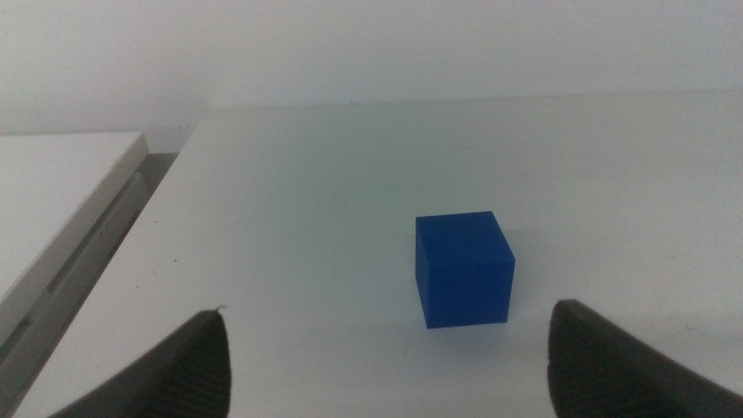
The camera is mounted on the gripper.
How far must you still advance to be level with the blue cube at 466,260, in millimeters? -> 163
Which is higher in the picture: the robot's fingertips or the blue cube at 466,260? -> the blue cube at 466,260
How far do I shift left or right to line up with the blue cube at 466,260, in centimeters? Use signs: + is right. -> 4.9
